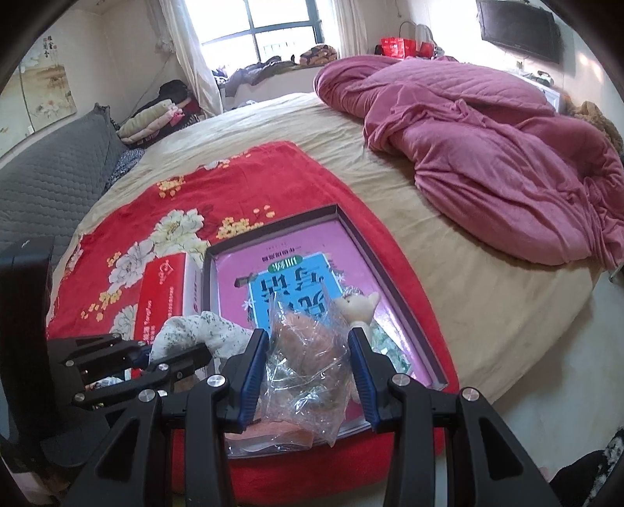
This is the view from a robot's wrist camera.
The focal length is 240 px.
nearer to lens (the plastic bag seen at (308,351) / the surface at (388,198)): plastic bag seen at (308,351)
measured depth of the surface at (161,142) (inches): 50.0
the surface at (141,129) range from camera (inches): 50.4
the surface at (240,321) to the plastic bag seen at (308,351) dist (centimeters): 20.7
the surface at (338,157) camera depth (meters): 0.574
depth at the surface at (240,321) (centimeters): 29.7
